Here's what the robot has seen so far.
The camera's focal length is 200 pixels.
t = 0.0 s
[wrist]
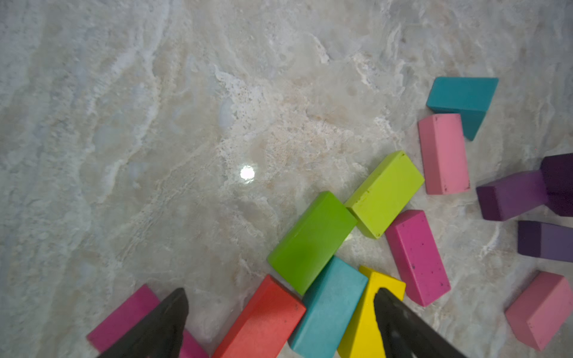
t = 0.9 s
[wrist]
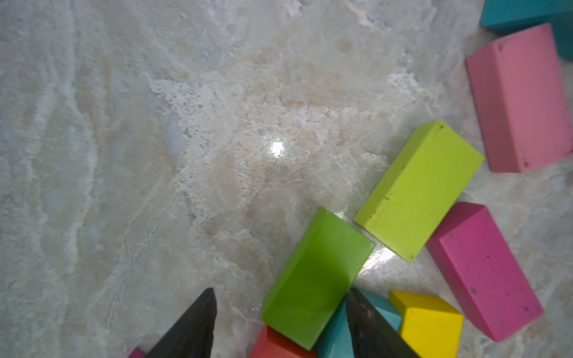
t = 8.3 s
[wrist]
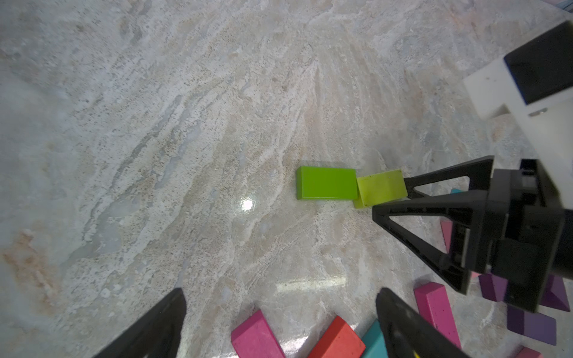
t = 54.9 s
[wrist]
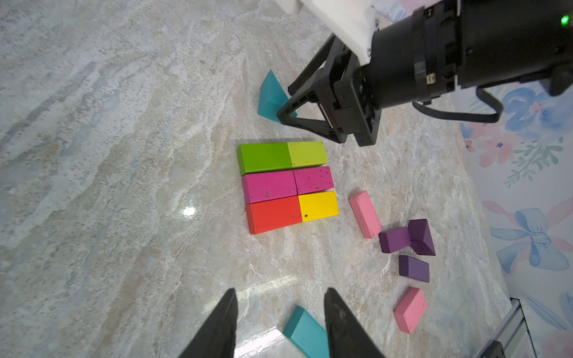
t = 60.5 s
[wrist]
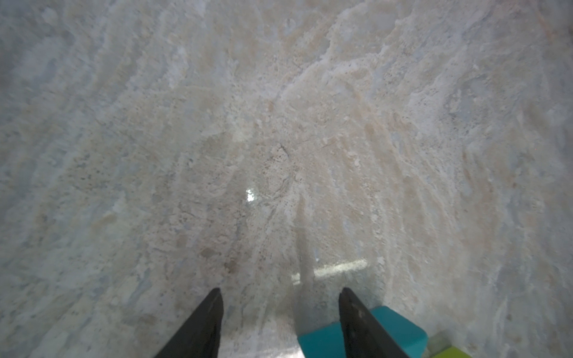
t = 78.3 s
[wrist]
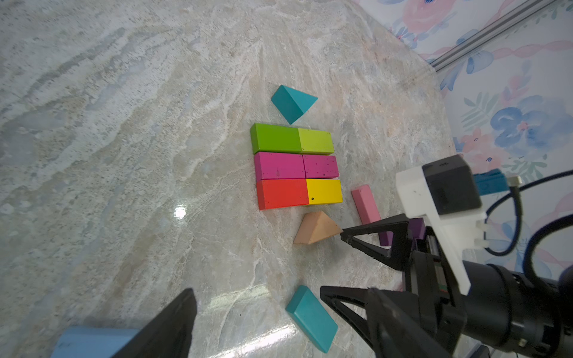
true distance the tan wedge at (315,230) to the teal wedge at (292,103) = 14.4 centimetres
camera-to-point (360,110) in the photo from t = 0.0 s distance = 16.1 centimetres
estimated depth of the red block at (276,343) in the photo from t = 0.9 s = 10.1 centimetres
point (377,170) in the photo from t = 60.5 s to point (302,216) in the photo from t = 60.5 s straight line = 5.8 centimetres
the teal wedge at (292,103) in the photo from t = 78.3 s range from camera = 24.4 centimetres
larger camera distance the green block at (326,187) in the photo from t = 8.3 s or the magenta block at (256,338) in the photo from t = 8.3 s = the green block
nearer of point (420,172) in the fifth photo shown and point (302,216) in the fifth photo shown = point (302,216) in the fifth photo shown
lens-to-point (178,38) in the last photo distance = 21.0 centimetres
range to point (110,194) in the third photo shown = 15.9 centimetres
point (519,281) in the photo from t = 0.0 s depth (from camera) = 18.5 centimetres
